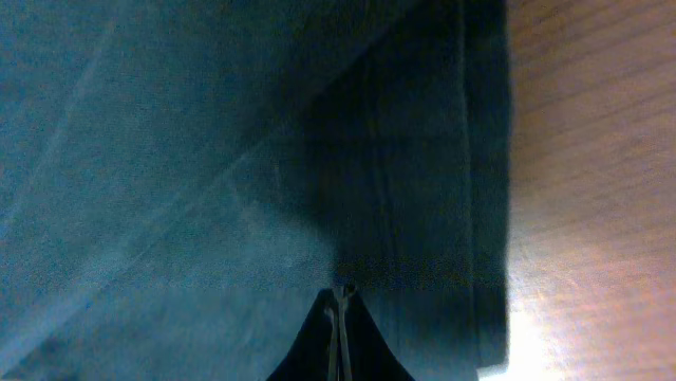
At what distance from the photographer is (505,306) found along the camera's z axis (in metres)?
0.101

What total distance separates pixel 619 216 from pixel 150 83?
13.6cm

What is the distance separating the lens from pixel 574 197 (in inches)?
3.40

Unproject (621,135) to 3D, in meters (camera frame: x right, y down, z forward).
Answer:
(0.067, -0.012, 0.080)

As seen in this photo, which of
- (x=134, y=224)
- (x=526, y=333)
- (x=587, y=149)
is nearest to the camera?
(x=587, y=149)

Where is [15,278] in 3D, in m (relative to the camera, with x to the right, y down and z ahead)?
(-0.136, 0.038, 0.144)

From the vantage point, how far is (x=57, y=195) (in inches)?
4.99

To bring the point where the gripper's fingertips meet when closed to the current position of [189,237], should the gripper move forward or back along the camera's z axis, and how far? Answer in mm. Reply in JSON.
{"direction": "forward", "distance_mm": 25}

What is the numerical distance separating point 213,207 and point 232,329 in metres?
0.049

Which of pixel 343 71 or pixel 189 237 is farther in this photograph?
pixel 189 237

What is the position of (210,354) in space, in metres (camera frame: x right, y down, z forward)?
(-0.050, 0.066, 0.137)

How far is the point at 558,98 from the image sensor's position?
0.264 feet

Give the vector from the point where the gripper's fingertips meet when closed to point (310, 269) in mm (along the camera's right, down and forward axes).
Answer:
(-8, -9, 16)

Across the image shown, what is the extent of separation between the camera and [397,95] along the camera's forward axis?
8.9 centimetres

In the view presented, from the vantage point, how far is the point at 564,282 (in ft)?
0.309

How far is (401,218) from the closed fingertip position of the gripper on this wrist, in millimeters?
33

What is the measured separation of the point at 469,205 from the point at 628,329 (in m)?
0.057

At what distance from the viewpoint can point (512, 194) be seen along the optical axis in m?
0.091

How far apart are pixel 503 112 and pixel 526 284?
0.049 meters

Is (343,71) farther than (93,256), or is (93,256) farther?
(93,256)

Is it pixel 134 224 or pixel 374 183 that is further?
pixel 134 224

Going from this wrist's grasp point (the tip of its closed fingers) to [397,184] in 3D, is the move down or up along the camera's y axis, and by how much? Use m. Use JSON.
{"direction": "up", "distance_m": 0.036}

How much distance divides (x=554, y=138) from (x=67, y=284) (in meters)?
0.182

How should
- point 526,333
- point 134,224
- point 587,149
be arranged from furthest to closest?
point 134,224
point 526,333
point 587,149

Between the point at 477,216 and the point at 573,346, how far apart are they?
0.163 feet

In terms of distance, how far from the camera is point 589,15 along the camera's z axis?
0.242 ft

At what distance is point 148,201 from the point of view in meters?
0.119
